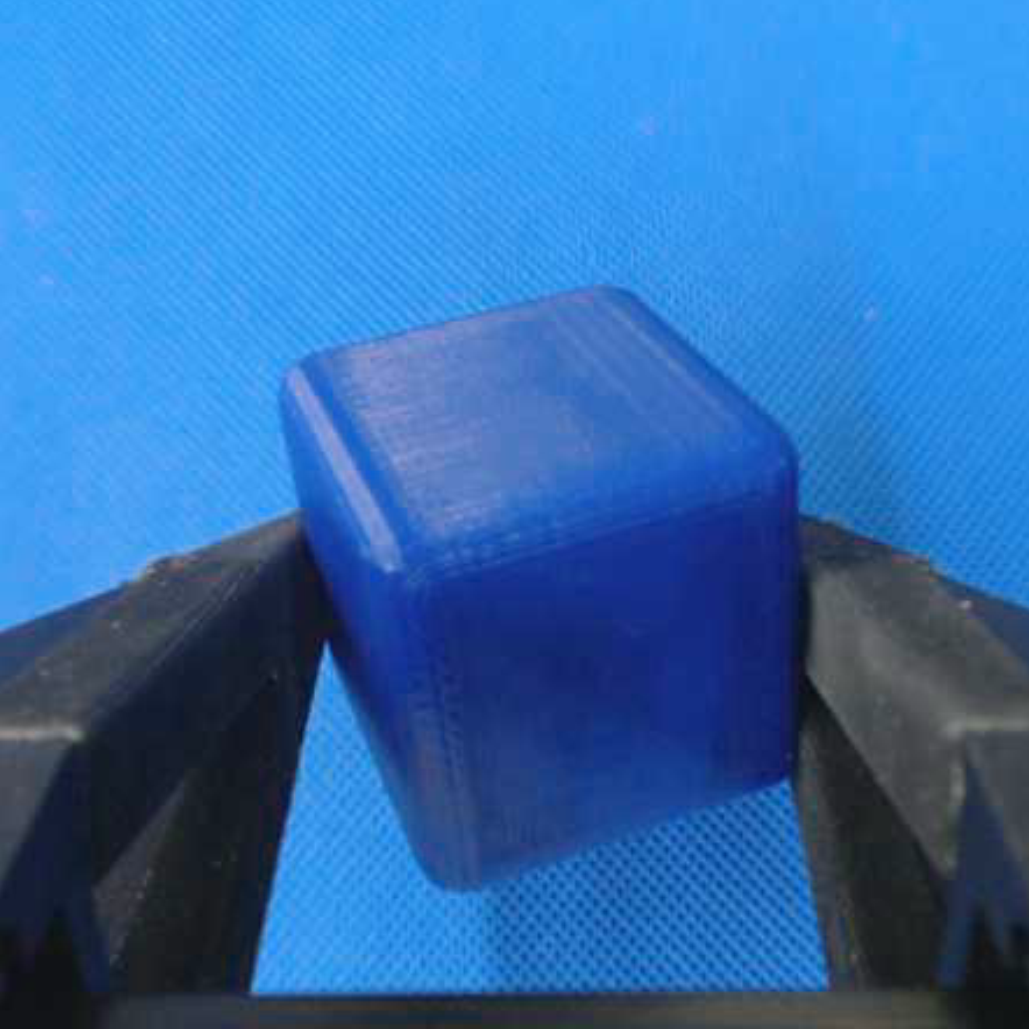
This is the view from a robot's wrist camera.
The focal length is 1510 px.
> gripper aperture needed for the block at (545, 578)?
0.039 m.
